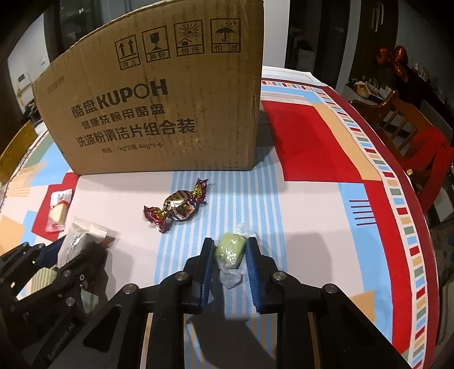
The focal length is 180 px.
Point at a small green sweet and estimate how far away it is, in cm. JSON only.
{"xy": [230, 247], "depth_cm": 11.7}
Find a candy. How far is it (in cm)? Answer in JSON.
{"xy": [182, 204], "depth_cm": 13.3}
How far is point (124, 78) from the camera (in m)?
0.085
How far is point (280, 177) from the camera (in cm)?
16.4
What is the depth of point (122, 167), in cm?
16.0
